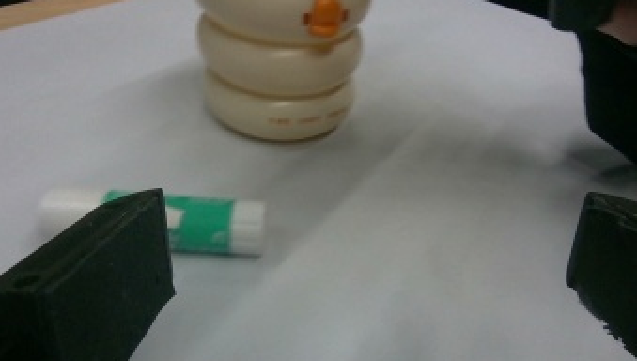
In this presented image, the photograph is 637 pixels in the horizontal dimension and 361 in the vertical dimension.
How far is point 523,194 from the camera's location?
25.4 centimetres

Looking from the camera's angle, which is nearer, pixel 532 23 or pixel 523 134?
pixel 523 134

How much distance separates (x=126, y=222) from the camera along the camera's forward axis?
0.07 meters

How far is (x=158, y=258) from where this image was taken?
0.08 meters

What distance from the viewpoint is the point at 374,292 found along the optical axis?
0.19 meters

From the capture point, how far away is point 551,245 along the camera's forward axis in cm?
22.3

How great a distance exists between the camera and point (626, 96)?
23.2 cm

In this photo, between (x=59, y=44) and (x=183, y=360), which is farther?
(x=59, y=44)

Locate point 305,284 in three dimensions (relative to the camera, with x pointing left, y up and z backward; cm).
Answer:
(0.6, -4.9, -18.9)

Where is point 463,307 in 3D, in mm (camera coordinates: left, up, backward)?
(-68, -60, -188)

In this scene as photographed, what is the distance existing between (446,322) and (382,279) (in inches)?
1.37

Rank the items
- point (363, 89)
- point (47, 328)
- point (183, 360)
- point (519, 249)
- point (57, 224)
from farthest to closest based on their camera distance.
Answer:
point (363, 89), point (519, 249), point (57, 224), point (183, 360), point (47, 328)

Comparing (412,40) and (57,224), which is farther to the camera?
(412,40)

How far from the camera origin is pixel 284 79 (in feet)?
0.75

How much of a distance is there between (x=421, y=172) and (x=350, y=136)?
2.14 inches

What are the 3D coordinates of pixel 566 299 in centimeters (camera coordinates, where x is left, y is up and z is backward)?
(-12.4, -5.9, -19.7)

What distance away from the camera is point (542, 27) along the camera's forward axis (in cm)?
48.7

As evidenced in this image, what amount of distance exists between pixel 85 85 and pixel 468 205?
0.886ft

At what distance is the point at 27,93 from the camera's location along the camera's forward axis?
0.28 metres

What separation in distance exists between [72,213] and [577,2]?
238 mm

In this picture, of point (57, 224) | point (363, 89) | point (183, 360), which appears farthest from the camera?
point (363, 89)

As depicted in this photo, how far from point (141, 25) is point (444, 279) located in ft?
1.10

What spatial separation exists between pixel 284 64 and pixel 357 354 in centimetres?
15.0
